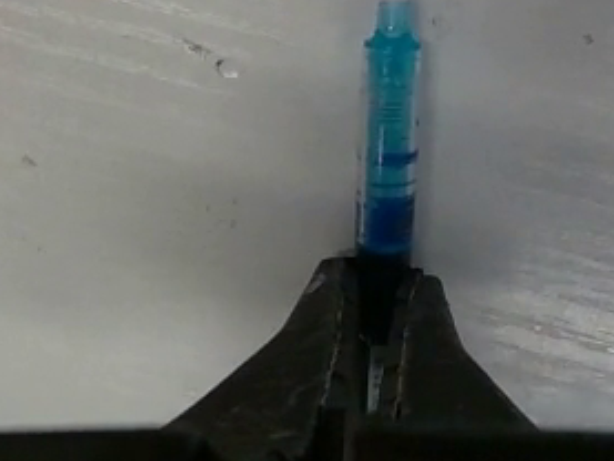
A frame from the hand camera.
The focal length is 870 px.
Of the surface at (433, 384) and the thin blue translucent plastic pen at pixel (393, 129), which sits deeper in the scene?
The thin blue translucent plastic pen at pixel (393, 129)

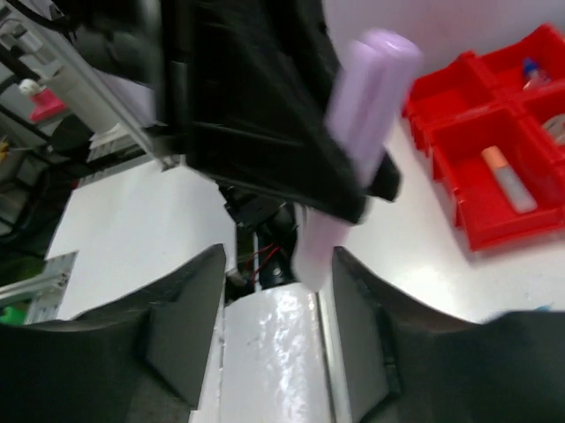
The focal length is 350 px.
Of the surface at (139, 20) and the orange marker at pixel (508, 181), which sits deeper in the scene?
The orange marker at pixel (508, 181)

